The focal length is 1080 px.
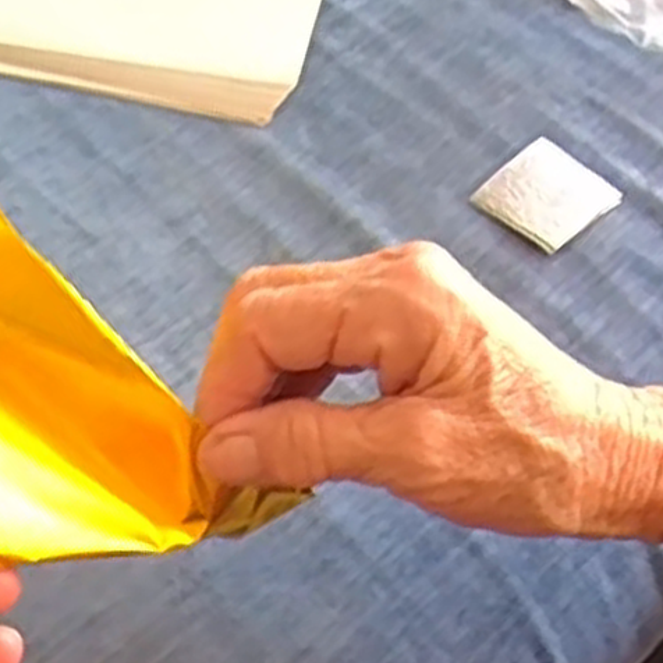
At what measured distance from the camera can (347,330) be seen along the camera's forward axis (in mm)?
267

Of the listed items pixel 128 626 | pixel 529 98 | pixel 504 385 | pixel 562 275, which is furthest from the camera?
pixel 529 98

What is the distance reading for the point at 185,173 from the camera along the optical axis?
1.482 feet

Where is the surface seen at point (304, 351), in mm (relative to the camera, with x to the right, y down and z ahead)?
(-7, 5, 273)

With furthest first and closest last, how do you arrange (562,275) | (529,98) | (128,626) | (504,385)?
(529,98) → (562,275) → (128,626) → (504,385)

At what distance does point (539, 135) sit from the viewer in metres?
0.46

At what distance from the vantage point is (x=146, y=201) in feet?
1.46

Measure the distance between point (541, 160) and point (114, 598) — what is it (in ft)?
0.80

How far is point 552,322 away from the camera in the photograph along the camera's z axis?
407mm

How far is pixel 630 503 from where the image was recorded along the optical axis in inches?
10.91

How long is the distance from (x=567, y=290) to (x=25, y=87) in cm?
24.6

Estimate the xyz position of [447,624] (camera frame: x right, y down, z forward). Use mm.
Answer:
(38, 96, 347)

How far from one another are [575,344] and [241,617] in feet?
0.53

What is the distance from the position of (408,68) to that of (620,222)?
120mm

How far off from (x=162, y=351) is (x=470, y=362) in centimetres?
16.7

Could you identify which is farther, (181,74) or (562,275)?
(181,74)

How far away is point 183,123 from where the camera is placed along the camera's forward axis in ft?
1.53

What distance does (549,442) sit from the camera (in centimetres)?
26.7

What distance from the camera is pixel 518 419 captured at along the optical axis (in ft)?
0.87

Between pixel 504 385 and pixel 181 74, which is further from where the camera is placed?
pixel 181 74

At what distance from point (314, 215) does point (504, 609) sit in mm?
176

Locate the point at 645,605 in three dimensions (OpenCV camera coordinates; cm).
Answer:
(11.1, 9.7, 37.7)

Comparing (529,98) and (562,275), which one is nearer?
(562,275)
